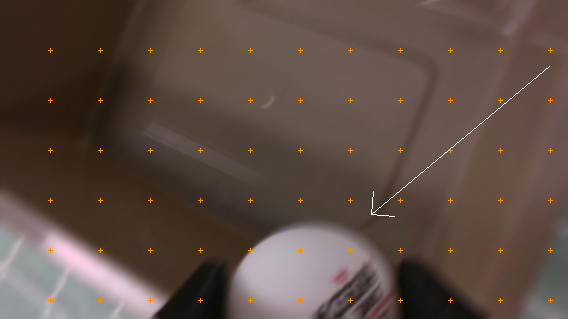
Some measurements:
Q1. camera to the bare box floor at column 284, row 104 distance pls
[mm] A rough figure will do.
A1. 306 mm

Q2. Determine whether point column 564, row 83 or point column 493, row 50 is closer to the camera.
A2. Point column 564, row 83

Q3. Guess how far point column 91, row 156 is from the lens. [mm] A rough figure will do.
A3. 337 mm

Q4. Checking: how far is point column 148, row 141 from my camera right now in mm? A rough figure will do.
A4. 339 mm

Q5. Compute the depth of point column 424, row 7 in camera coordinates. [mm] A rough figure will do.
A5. 282 mm

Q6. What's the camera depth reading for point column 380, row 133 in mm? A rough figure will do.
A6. 283 mm

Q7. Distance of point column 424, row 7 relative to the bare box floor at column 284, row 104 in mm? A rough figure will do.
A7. 100 mm

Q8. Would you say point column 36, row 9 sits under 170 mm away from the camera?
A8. No

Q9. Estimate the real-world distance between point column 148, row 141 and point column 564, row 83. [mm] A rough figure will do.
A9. 255 mm

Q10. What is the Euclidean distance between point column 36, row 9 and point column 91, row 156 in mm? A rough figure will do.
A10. 98 mm

